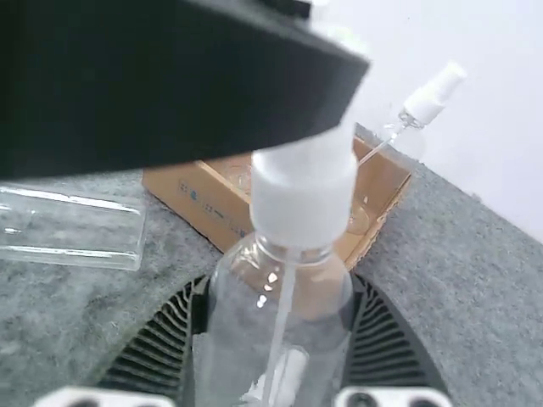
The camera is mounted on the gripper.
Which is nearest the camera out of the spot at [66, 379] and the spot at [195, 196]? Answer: The spot at [66, 379]
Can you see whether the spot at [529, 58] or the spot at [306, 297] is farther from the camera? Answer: The spot at [529, 58]
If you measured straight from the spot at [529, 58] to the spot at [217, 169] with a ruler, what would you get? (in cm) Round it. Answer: About 32 cm
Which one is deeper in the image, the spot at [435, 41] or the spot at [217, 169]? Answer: The spot at [435, 41]
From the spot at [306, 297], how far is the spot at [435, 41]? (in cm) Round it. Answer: About 40 cm
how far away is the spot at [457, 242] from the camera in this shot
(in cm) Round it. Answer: About 38 cm
